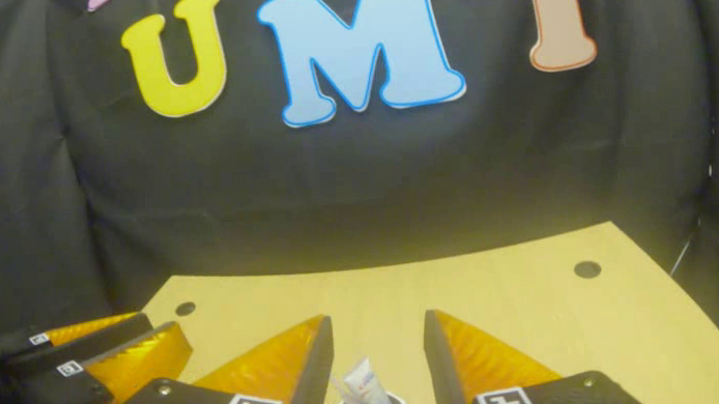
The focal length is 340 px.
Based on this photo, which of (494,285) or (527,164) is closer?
(494,285)

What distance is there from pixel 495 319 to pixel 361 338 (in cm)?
20.7

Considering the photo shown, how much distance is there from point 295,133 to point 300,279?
34.5 centimetres

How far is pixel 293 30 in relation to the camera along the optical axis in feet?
1.782

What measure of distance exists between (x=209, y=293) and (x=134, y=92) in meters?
0.580

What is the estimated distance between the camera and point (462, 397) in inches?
3.14

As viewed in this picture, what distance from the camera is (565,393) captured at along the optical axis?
0.064 metres

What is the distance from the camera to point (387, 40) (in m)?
0.519

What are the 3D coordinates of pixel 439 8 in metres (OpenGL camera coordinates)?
(0.139, 0.379, -0.477)

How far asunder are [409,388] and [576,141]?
56.7 centimetres

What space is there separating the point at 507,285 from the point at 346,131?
0.431m

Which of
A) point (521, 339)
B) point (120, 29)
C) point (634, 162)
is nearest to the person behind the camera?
point (521, 339)

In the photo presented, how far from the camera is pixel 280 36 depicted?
55.3 cm

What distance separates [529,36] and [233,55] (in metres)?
0.581

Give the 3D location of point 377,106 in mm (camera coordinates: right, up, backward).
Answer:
(33, 197, -580)

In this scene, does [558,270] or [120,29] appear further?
[120,29]

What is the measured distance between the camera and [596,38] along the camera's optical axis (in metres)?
0.444

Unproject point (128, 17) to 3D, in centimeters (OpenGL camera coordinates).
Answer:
(-59.1, 50.3, -55.7)

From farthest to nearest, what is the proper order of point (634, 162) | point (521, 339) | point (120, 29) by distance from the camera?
point (120, 29)
point (634, 162)
point (521, 339)

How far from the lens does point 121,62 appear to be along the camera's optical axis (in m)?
0.615

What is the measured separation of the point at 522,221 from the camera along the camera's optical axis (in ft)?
2.049

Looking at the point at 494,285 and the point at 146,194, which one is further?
the point at 146,194

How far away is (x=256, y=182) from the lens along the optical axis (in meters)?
0.696
